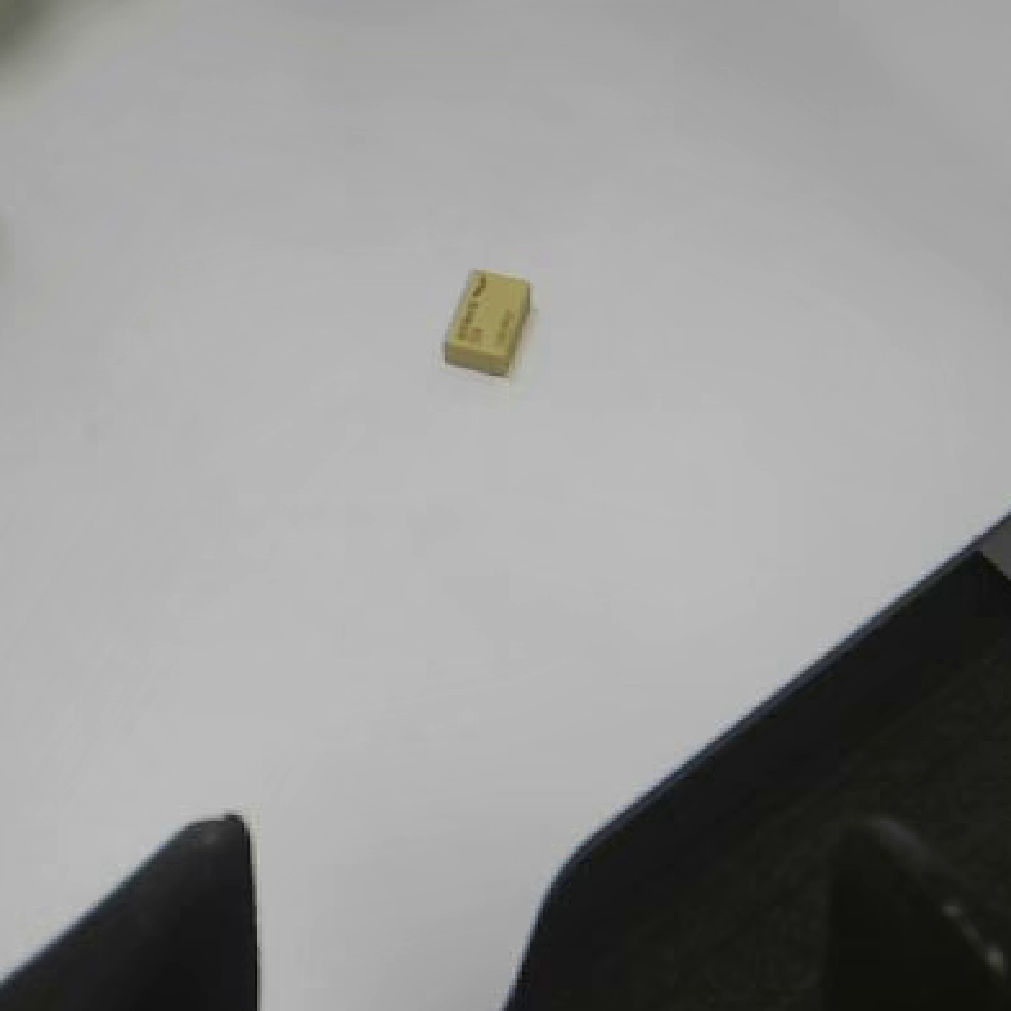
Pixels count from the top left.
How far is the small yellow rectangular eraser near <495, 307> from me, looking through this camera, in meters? 0.40
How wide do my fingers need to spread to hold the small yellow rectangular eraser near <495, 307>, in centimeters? 2
